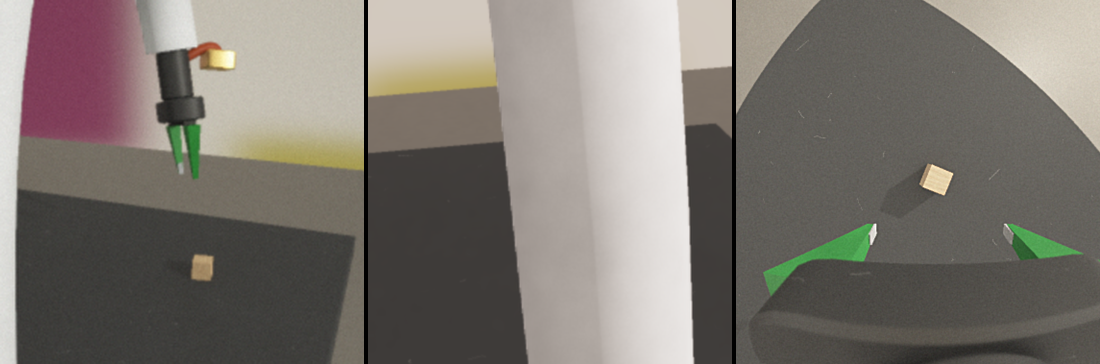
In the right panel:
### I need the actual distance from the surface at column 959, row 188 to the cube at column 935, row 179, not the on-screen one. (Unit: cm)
4.4 centimeters.

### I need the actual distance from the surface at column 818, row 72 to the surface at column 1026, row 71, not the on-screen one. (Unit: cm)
125.2 centimeters.

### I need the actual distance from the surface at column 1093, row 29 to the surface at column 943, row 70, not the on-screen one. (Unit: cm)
183.6 centimeters.

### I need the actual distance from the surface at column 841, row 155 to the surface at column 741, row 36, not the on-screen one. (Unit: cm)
134.5 centimeters.

